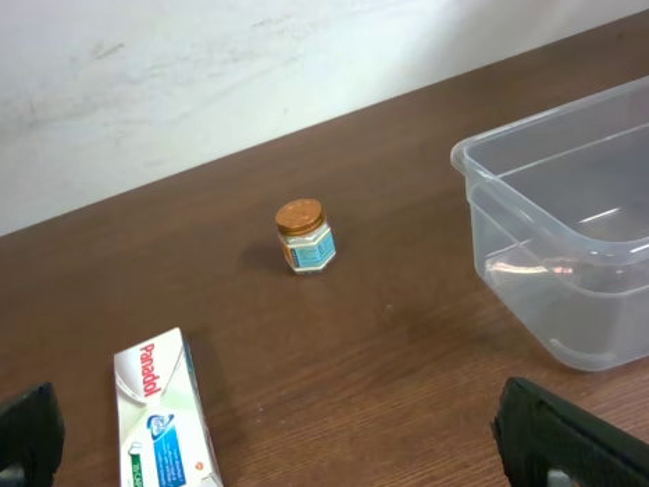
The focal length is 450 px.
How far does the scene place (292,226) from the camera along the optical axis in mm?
361

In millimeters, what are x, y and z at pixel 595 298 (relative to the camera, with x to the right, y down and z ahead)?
(127, 26, 223)

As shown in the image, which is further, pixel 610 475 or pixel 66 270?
pixel 66 270

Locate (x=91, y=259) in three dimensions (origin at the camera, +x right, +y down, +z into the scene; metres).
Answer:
(-0.255, 0.017, 0.471)

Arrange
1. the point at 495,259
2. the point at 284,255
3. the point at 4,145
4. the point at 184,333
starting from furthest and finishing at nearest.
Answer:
the point at 4,145 → the point at 284,255 → the point at 184,333 → the point at 495,259

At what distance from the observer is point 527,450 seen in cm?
8.8

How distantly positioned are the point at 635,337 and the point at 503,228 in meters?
0.09

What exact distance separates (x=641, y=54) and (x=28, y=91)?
73.8 centimetres

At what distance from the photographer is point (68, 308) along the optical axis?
16.16 inches

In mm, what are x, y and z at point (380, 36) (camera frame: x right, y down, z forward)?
(72, -271, 600)

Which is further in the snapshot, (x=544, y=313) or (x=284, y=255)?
(x=284, y=255)

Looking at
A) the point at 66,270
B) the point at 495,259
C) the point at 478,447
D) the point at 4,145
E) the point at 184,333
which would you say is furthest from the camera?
the point at 4,145

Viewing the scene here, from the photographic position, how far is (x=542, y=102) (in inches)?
21.27

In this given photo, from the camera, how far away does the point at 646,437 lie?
0.770 ft

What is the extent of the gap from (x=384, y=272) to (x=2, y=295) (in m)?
0.40

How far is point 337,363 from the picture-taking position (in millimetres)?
303

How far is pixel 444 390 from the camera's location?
274 millimetres

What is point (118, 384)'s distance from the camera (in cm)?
28.6

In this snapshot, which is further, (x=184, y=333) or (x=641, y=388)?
(x=184, y=333)

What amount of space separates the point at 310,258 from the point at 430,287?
9.6 centimetres

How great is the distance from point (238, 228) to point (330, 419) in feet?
0.79

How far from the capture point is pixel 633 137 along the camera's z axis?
0.33 meters

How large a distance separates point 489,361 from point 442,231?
0.443 ft
